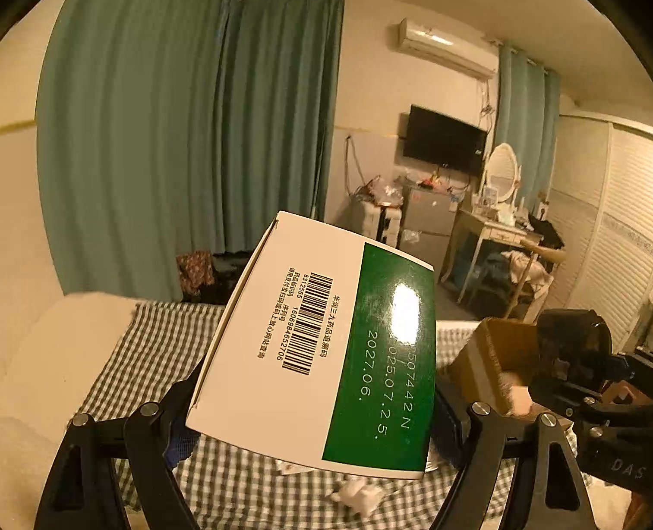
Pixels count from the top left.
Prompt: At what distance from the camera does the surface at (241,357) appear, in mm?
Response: The depth of the surface at (241,357) is 75 mm.

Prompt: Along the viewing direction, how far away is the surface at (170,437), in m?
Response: From the lens, the surface at (170,437) is about 0.056 m away.

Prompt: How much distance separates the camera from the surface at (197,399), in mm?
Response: Seen from the camera, the surface at (197,399) lies at a depth of 65 mm.

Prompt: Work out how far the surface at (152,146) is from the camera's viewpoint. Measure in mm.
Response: The depth of the surface at (152,146) is 1008 mm.

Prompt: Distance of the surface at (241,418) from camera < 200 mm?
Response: Yes

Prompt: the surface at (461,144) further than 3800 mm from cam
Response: No

